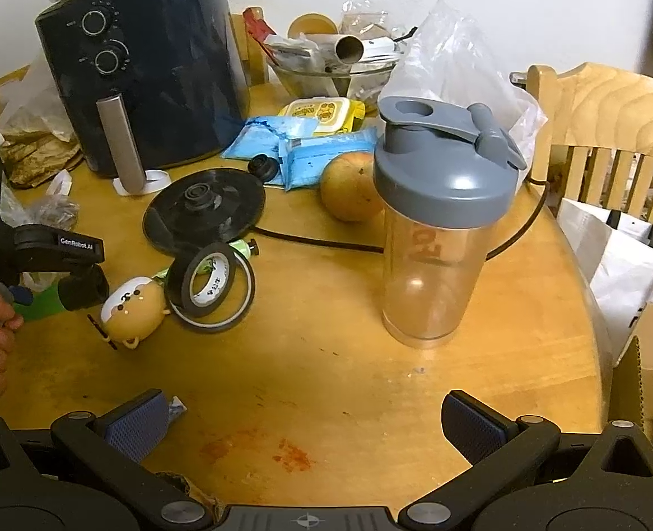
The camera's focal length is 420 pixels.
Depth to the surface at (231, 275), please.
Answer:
Approximately 33.8 centimetres
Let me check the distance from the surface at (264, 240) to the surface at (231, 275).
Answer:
Approximately 6.0 centimetres
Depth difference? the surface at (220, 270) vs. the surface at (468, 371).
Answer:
Approximately 6.6 centimetres
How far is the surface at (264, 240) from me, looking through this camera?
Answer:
Approximately 38.4 centimetres
